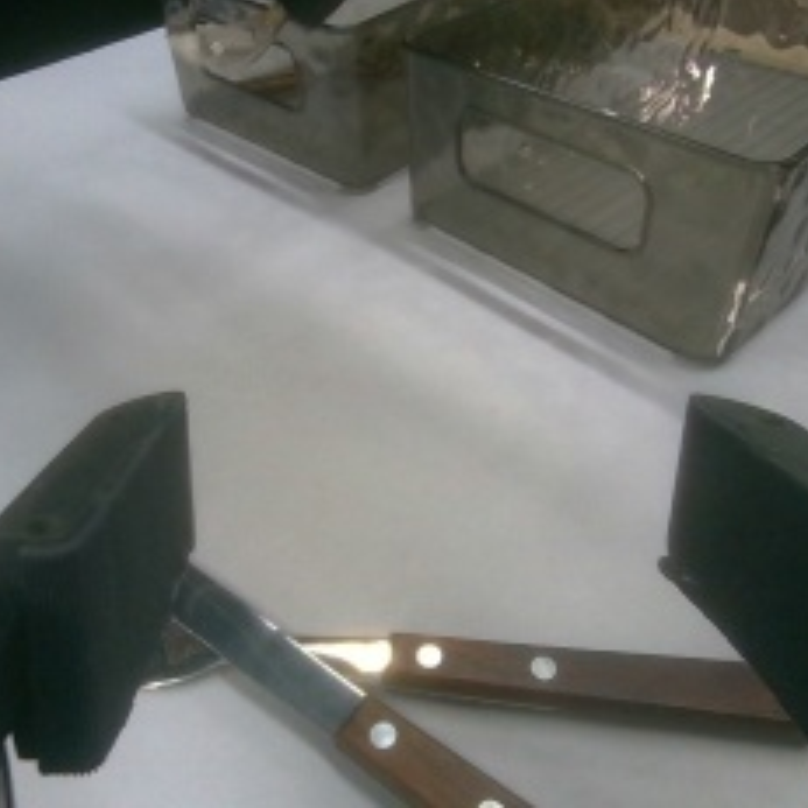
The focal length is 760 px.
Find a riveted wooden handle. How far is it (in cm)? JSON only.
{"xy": [547, 676], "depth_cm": 17.6}
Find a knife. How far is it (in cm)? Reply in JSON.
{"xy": [393, 746], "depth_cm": 16.6}
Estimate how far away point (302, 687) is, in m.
0.181
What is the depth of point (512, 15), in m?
0.325
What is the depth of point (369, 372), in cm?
27.1
